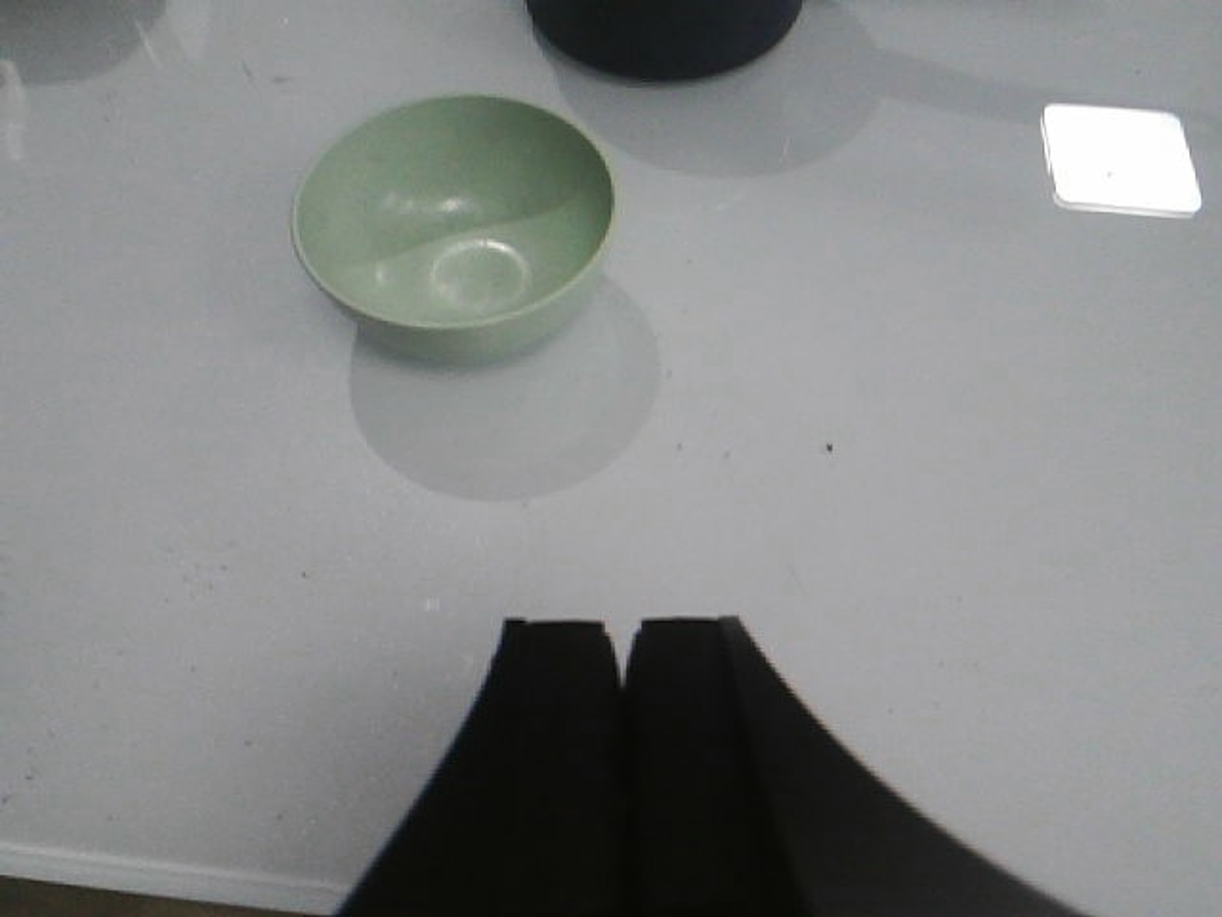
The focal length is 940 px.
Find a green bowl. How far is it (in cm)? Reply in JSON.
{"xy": [451, 220], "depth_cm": 48.6}
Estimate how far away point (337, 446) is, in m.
0.410
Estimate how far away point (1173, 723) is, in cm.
34.9
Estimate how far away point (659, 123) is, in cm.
52.4
